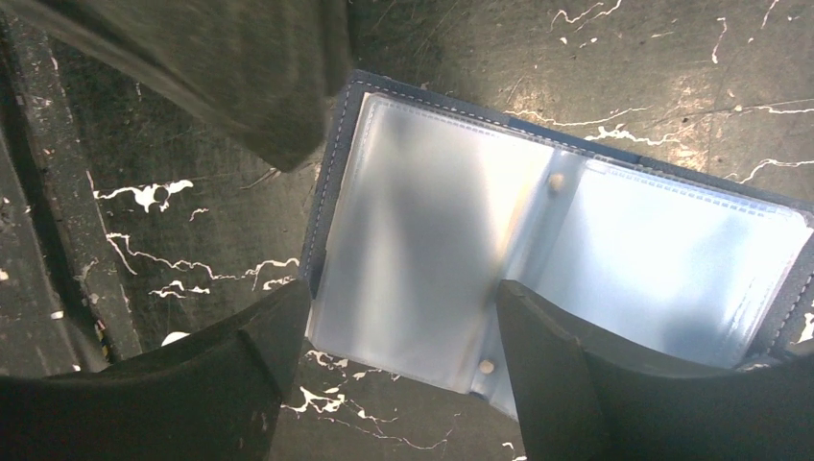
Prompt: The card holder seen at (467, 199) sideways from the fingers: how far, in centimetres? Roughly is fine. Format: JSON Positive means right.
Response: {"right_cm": 3}

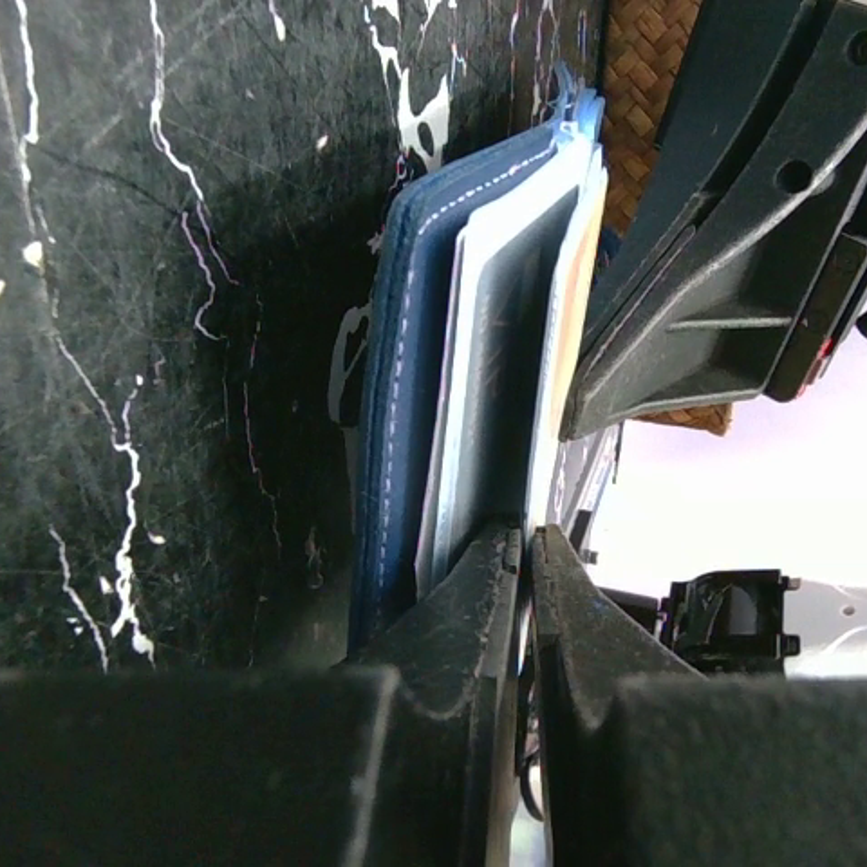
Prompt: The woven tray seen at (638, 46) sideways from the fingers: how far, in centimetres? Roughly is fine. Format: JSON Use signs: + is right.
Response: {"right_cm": 4}

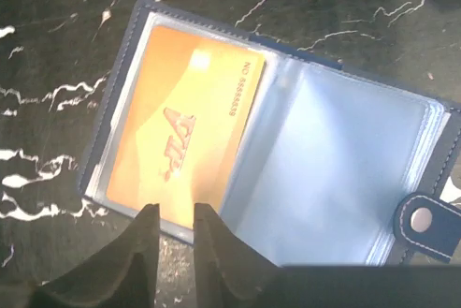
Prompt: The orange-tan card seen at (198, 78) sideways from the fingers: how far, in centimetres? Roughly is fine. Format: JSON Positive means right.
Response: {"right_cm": 2}

